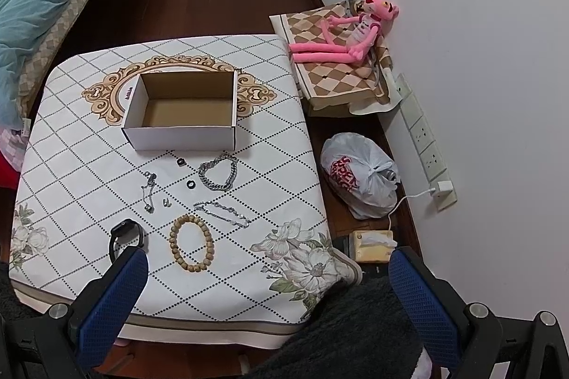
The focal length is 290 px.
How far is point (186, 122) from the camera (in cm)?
49.9
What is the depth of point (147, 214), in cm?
41.9
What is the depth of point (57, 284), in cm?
34.4
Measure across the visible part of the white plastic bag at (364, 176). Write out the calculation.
Physical size ≈ 31.1 cm
Endpoints: (334, 135), (390, 211)
Apparent size = √((390 - 334)² + (211 - 135)²) = 94 px
